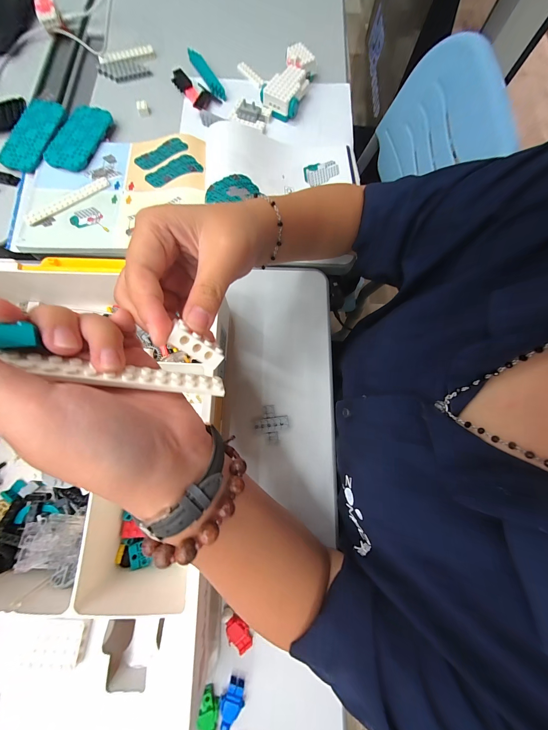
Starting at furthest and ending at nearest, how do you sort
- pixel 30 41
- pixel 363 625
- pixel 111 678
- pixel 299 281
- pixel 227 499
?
pixel 30 41, pixel 299 281, pixel 111 678, pixel 363 625, pixel 227 499

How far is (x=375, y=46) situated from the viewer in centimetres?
90.9

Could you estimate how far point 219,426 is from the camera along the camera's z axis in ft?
0.894

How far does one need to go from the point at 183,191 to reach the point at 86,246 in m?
0.162

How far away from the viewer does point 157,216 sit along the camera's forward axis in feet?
0.437

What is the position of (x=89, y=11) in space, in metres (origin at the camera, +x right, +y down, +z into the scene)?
(-0.356, -0.682, 0.462)

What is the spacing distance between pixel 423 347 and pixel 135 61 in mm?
693

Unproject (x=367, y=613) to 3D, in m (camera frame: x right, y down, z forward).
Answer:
(0.063, 0.170, 0.163)

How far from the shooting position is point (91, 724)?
19.7cm

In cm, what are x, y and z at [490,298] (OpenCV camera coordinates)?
(14.3, -4.4, 15.9)

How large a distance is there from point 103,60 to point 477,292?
0.726m

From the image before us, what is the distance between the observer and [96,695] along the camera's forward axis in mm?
212

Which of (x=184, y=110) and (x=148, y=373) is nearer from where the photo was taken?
(x=148, y=373)

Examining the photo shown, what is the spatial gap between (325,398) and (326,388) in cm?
1.4

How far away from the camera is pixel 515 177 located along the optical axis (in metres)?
0.171

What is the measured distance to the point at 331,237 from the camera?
0.272 m

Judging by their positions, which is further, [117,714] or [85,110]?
[85,110]

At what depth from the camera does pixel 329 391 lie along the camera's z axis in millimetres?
316

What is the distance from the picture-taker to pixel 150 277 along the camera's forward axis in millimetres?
125

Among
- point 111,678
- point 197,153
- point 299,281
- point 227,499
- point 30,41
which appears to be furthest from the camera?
point 30,41

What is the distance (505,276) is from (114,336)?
24.3cm

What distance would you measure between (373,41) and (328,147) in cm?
100.1

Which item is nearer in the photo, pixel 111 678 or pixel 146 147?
pixel 111 678
